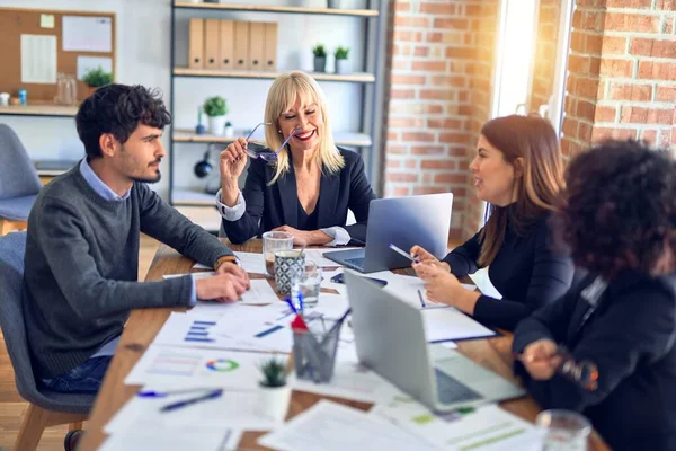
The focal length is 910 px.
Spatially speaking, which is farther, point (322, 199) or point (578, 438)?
point (322, 199)

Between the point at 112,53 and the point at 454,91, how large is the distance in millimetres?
2030

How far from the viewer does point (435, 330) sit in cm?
202

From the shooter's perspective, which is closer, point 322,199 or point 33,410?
point 33,410

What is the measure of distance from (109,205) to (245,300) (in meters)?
0.45

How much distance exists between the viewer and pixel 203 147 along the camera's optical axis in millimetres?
5605

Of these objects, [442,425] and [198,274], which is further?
[198,274]

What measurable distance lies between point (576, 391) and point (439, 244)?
105cm

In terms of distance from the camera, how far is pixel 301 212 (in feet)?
10.2

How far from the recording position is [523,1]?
465cm

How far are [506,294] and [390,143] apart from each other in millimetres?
3050

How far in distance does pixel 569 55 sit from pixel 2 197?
8.99ft

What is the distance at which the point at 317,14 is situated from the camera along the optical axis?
211 inches

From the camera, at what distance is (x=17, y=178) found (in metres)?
4.52

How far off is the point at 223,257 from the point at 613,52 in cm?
164

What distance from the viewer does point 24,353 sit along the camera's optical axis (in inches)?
87.7

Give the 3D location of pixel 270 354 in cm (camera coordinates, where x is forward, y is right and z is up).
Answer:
(185, -14, -26)

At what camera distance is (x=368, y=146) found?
17.9 ft

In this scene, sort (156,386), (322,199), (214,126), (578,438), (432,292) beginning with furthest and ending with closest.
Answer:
(214,126) > (322,199) > (432,292) > (156,386) > (578,438)

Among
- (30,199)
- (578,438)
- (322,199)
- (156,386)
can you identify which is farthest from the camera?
(30,199)

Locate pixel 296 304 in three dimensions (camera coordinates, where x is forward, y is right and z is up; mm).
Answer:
(2156, -97, -188)

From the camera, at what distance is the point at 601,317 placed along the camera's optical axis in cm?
169

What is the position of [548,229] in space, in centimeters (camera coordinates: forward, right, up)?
(222, 51, -1)
